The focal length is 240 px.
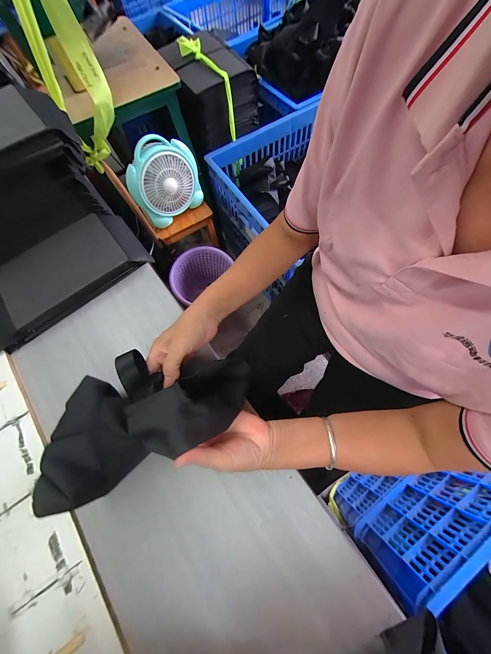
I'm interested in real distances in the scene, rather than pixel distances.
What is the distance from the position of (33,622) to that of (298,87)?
1.647 m

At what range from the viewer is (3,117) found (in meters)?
0.361

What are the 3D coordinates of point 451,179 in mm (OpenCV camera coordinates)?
(132, -94, 152)

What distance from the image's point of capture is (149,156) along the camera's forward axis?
2.312 ft

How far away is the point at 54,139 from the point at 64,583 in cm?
62.4

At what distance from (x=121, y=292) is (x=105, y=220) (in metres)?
0.162

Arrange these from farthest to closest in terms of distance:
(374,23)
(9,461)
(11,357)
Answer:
(11,357)
(9,461)
(374,23)

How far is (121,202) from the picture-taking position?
3.075 feet

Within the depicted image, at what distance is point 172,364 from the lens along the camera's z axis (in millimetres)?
315

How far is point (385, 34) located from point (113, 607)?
0.618 meters

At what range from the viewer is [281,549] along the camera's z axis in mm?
308

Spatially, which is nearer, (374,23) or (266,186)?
(374,23)

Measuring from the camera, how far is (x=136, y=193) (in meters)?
0.761

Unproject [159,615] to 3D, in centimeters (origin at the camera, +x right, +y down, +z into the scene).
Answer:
(-10.5, 35.2, 29.0)

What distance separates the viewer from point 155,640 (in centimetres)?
28.2

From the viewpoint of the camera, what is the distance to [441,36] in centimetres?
14.7

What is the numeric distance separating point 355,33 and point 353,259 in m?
0.179

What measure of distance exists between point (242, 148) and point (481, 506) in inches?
50.10

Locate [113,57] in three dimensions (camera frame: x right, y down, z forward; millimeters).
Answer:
(-395, -809, 713)

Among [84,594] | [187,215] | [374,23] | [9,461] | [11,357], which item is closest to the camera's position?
[374,23]

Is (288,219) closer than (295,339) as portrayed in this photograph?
Yes

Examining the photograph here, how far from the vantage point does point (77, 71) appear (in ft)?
1.995

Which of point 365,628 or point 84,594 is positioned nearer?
point 365,628
